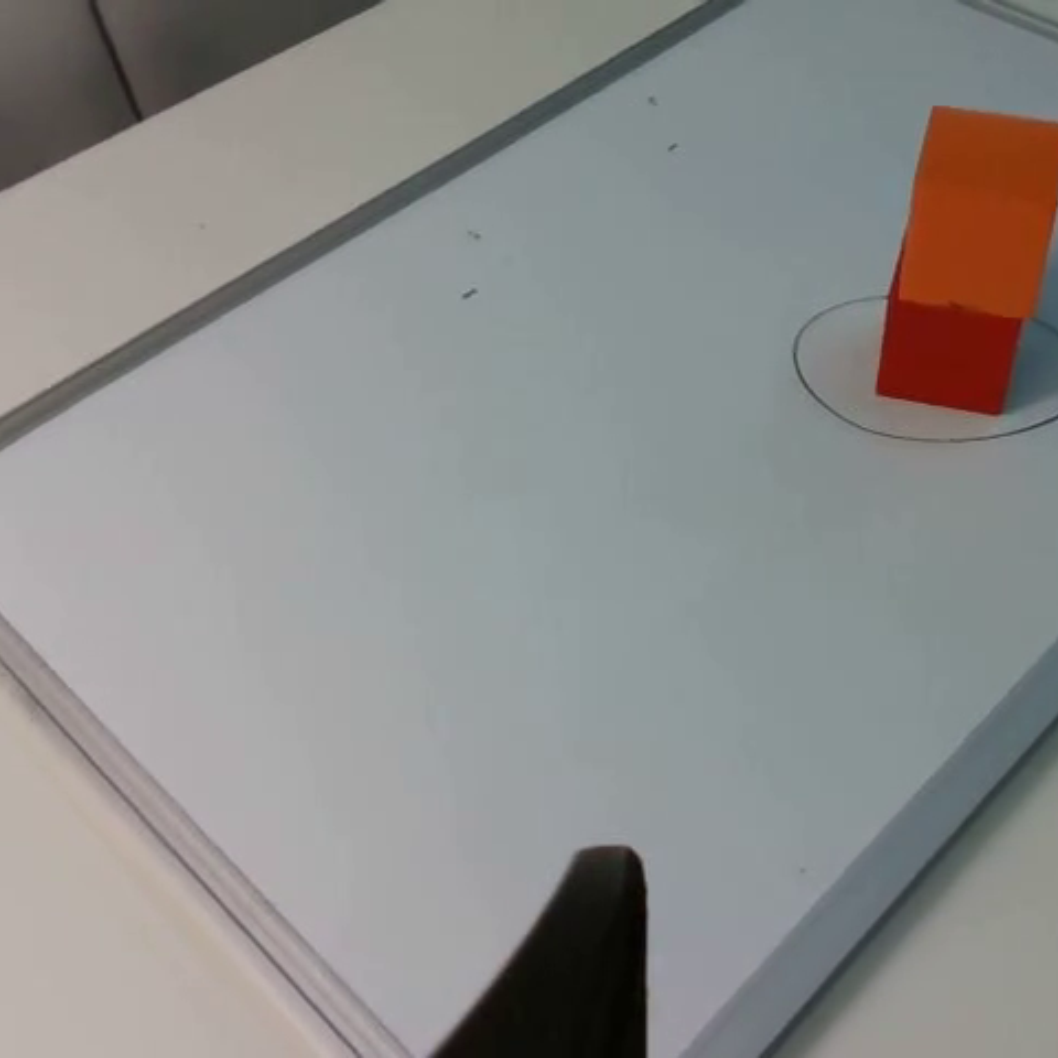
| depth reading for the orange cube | 466 mm |
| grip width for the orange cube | 51 mm |
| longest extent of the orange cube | 111 mm |
